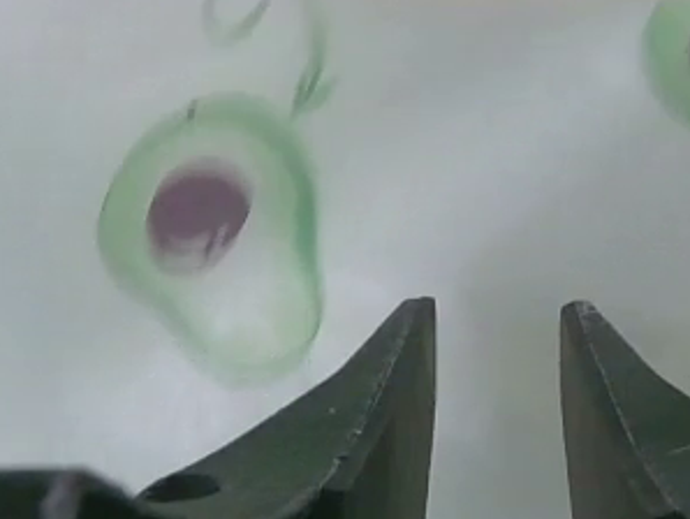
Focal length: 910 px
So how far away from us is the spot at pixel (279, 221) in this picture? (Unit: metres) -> roughly 0.195 metres
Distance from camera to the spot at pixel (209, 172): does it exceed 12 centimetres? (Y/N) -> Y
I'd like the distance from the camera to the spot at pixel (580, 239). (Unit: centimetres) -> roughly 17.6 centimetres
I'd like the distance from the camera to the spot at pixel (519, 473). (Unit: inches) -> roughly 7.2 inches
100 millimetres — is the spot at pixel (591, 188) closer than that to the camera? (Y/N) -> N
